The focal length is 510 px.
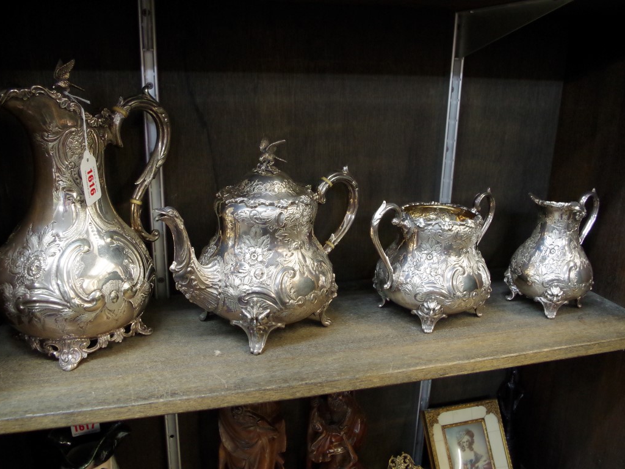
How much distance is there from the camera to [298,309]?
2.20 ft

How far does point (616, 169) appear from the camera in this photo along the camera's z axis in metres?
0.84

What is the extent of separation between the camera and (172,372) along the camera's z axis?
0.62m

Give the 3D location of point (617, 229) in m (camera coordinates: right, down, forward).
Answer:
(0.50, -0.01, 0.84)

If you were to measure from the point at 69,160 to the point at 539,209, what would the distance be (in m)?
0.70

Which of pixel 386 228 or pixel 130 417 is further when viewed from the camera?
pixel 386 228

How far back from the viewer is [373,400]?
3.33 ft

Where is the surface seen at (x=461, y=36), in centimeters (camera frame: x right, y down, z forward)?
(24, -32, 85)

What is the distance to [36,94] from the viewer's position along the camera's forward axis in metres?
0.57

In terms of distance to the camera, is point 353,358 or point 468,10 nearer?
point 353,358

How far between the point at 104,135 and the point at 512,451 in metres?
0.98

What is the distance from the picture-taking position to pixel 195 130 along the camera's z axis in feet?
2.52

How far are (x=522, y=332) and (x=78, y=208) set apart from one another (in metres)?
0.64

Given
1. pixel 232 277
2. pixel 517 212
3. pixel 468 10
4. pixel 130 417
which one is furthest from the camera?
pixel 517 212

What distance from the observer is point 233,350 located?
2.22 feet

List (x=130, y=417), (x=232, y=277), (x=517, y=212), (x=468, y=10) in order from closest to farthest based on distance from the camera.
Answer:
1. (x=130, y=417)
2. (x=232, y=277)
3. (x=468, y=10)
4. (x=517, y=212)

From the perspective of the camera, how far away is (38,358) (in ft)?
2.07

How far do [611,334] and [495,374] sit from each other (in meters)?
0.37

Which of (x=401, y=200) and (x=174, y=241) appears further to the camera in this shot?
(x=401, y=200)

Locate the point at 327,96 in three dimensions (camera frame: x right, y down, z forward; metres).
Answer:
(0.02, -0.22, 0.82)

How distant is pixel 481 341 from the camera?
735 millimetres

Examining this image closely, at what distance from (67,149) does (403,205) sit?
1.78 ft

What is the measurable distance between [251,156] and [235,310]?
26 centimetres
